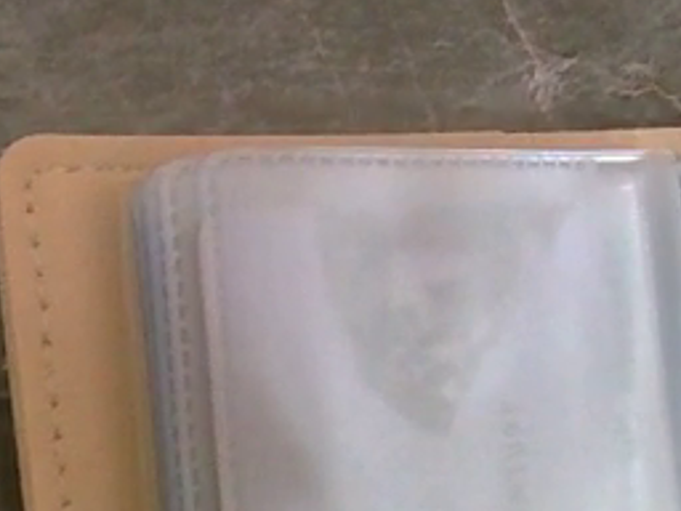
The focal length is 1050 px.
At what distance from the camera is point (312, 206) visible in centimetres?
9.9

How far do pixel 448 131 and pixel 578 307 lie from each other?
0.083 feet

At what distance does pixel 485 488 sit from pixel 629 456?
0.019m

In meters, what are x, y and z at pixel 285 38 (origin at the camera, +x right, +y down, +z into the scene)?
(-0.006, -0.024, 0.116)

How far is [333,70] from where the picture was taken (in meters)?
0.118

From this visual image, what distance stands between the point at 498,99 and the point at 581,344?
3.2cm

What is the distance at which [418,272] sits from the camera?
105 mm

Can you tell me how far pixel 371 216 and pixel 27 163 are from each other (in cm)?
3.3

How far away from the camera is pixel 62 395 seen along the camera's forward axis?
9.3 centimetres

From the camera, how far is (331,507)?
97 mm

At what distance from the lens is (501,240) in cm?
11.0

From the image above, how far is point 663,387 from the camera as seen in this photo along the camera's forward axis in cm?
11.9

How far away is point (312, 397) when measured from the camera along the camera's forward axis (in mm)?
98

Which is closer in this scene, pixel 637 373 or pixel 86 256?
pixel 86 256

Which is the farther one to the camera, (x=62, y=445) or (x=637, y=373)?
(x=637, y=373)

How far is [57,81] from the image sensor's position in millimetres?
104

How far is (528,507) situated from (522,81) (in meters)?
0.051

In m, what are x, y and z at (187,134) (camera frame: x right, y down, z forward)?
(-0.016, -0.013, 0.110)

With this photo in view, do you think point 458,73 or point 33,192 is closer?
point 33,192

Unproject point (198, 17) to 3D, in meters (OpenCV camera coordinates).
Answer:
(-0.015, -0.025, 0.112)

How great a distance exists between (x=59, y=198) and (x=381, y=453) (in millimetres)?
39
